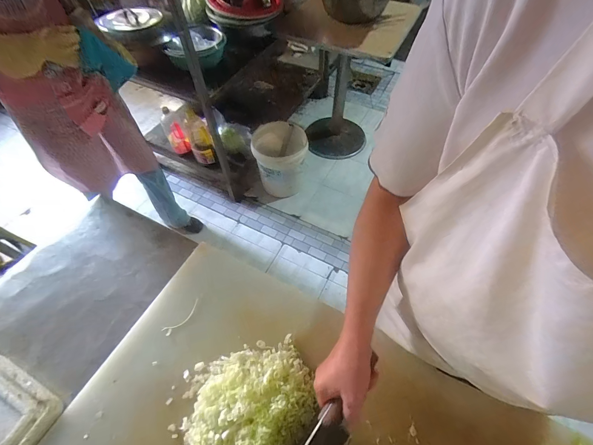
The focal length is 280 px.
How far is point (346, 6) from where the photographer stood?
1186 mm

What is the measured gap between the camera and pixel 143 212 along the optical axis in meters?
1.715

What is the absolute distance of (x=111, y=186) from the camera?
4.032ft

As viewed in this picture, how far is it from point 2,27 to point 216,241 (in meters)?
1.055

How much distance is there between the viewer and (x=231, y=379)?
1.501ft

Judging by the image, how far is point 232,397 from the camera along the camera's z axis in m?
0.434

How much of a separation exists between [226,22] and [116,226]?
106.8 cm

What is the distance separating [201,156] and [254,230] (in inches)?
18.52

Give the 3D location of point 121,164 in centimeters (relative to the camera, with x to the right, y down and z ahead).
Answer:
(-73.8, -24.7, 119.6)

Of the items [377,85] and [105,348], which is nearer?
[105,348]

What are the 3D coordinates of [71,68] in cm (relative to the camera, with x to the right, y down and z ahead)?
(-64.6, -44.1, 81.3)

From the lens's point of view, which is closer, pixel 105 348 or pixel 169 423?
pixel 169 423

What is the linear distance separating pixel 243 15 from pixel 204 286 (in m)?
1.238

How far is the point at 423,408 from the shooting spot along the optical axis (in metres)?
0.458

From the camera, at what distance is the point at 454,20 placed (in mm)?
213

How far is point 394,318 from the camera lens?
0.490m

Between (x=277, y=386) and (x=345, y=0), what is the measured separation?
139.1cm

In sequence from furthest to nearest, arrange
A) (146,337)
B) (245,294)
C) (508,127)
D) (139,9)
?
(139,9) → (245,294) → (146,337) → (508,127)

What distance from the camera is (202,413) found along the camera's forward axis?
1.425 feet

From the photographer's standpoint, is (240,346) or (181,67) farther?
(181,67)

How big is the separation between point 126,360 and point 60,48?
0.792 meters

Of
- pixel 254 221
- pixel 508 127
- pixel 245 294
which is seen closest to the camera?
pixel 508 127

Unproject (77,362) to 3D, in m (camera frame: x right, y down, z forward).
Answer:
(-0.399, 0.254, 0.516)
